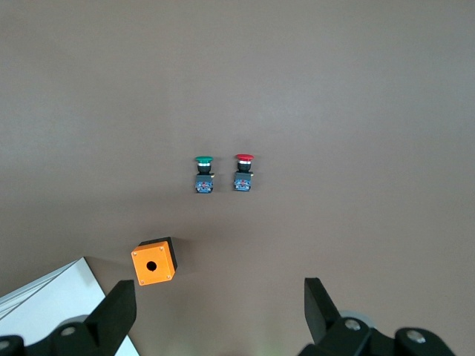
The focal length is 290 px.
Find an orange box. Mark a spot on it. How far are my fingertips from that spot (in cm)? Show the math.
Where the fingertips would meet: pixel (220, 283), depth: about 16.4 cm
Orange box: pixel (154, 259), depth: about 61.0 cm
Forward = object depth - fingertip depth = 61.0 - 16.4 = 44.6 cm
Right of the fingertips: about -17.0 cm
Down from the fingertips: about 11.1 cm
Total distance = sqrt(forward^2 + right^2 + down^2) = sqrt(44.6^2 + (-17.0)^2 + 11.1^2) = 49.0 cm
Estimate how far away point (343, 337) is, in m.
0.098
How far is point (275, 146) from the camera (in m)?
0.643
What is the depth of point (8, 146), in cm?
64.0
